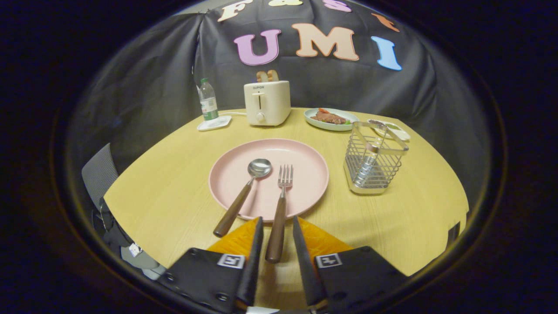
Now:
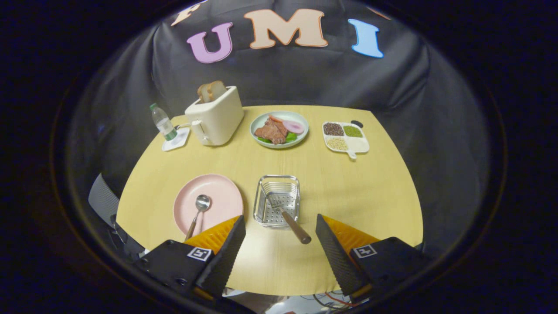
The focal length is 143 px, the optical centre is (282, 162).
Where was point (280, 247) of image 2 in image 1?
[378, 214]
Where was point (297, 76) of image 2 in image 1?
[336, 85]
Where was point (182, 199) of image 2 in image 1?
[226, 165]
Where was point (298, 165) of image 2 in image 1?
hidden
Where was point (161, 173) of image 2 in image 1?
[192, 148]
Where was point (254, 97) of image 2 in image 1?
[294, 103]
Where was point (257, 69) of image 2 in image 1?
[301, 75]
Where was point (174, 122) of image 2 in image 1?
hidden
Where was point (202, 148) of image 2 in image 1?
[247, 130]
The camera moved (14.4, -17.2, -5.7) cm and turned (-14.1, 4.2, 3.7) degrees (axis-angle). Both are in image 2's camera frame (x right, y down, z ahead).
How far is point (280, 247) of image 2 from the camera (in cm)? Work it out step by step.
Match in image 1: (378, 214)
Lens distortion: too large to triangulate
Depth by eye ≈ 25.5 cm
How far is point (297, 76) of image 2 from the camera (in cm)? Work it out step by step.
Match in image 1: (336, 85)
Lens distortion: too large to triangulate
Depth by eye ≈ 58.1 cm
